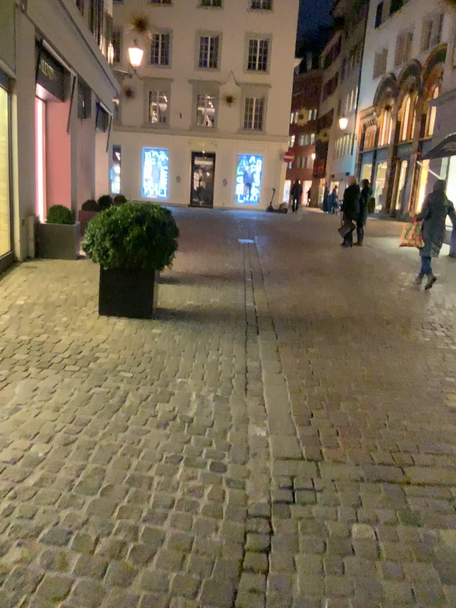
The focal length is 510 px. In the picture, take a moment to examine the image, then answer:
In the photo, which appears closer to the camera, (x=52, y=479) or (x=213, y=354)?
(x=52, y=479)

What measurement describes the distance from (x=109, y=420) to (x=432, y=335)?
3.28m

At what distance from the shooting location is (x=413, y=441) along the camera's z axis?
2.74m

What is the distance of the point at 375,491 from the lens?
7.45 ft

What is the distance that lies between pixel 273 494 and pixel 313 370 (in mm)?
1606

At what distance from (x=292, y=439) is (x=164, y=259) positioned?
2490 mm

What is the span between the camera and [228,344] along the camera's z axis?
422 cm

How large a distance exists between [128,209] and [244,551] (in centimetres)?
328

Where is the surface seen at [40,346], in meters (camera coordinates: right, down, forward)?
(-1.36, 0.36, 3.69)

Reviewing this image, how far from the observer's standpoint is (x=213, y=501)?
213 cm

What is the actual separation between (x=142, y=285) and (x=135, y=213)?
64cm

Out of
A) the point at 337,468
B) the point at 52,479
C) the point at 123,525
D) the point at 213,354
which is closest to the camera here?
the point at 123,525

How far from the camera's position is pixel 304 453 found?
2.58m

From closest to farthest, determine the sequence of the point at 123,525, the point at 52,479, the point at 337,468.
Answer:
1. the point at 123,525
2. the point at 52,479
3. the point at 337,468

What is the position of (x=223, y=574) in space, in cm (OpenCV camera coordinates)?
(-1, 95, 174)

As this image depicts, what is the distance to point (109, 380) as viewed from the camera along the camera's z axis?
324 centimetres

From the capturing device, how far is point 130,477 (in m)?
2.21

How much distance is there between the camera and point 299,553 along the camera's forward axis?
1.87m

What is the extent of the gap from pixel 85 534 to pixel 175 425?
947mm

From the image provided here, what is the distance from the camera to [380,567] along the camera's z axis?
5.94 feet

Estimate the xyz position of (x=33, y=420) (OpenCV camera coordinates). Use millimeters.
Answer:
(-997, 633, 2605)

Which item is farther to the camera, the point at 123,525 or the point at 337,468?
the point at 337,468

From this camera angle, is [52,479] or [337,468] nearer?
[52,479]
